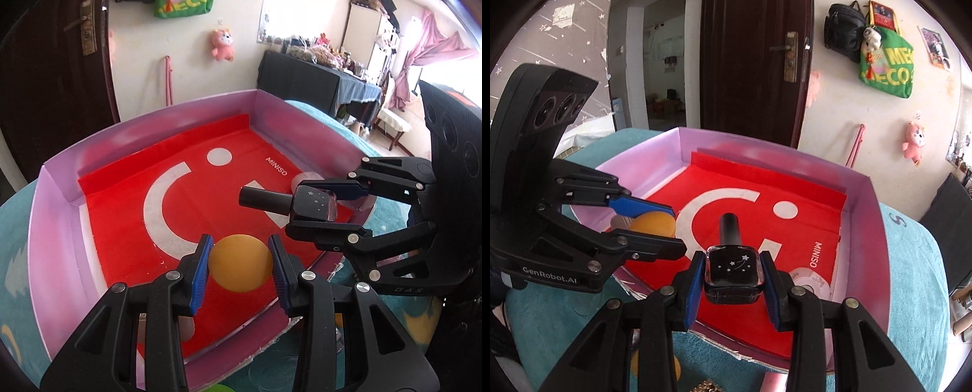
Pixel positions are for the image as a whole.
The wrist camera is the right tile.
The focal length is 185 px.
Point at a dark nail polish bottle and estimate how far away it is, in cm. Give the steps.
Location: (734, 271)
Opposite edges: (706, 259), (760, 259)
Size in pixels = 760 - 706 = 54 px
Real size ≈ 3.2 cm
Distance from the camera = focal length * real size / size in pixels = 185 * 3.2 / 54 = 11.0 cm
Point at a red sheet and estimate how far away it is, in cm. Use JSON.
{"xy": [806, 217], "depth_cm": 21.8}
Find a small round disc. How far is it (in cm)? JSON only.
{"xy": [809, 282], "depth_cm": 12.9}
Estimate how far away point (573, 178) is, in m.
0.111
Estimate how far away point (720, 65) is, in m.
0.870
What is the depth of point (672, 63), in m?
3.055
